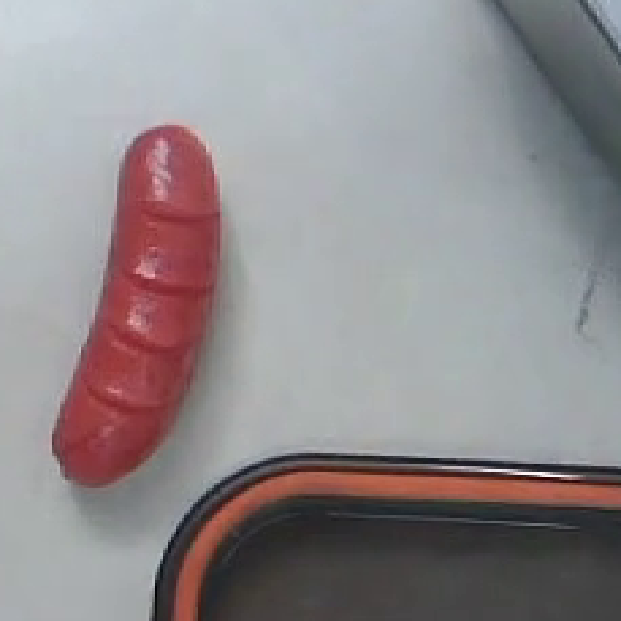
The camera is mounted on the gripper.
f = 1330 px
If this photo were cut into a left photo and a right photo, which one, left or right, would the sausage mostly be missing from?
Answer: Right.
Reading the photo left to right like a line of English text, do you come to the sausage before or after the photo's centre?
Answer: Before.
